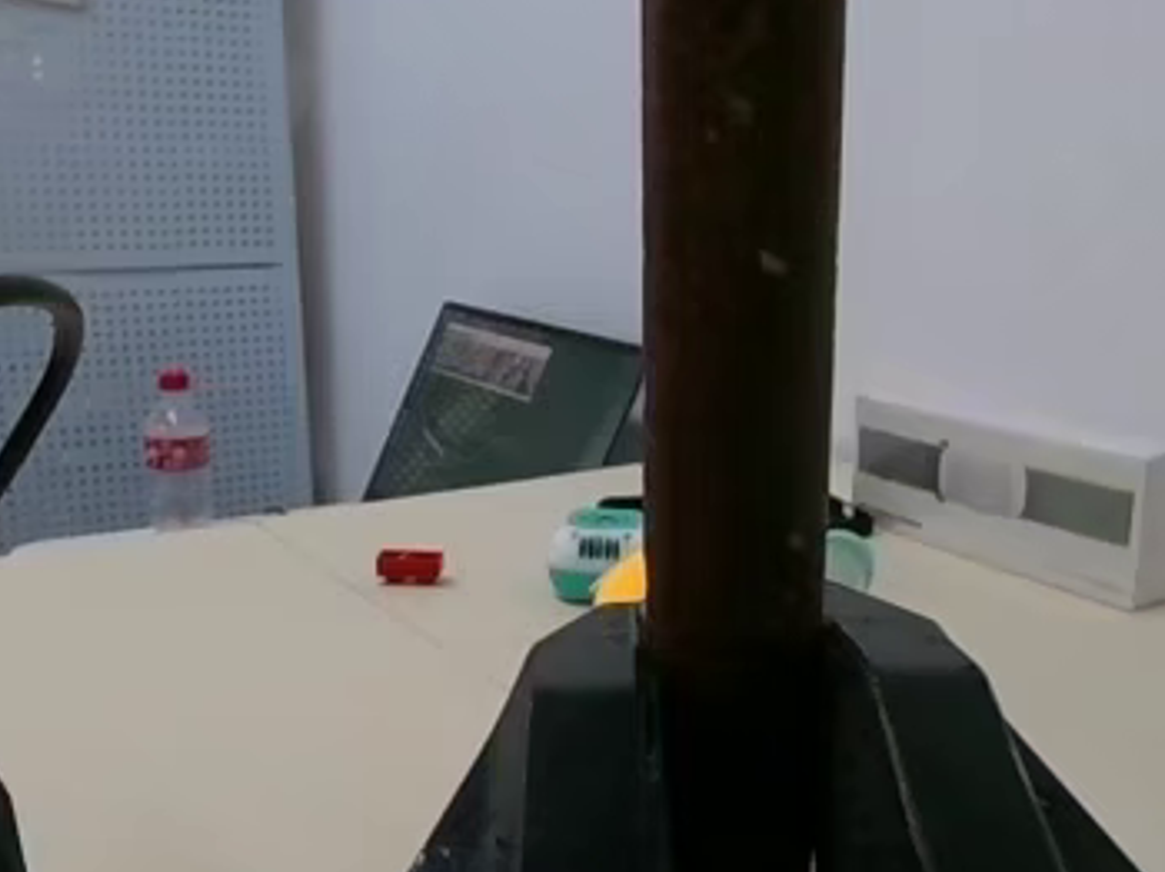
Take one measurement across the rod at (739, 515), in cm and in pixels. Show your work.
True span ≈ 1.1 cm
Edge pixels: (647, 515), (823, 515)
Span in the image = 823 - 647 = 176 px
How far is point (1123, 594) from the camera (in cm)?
64.9
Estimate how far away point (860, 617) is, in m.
0.085
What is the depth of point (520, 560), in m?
0.736
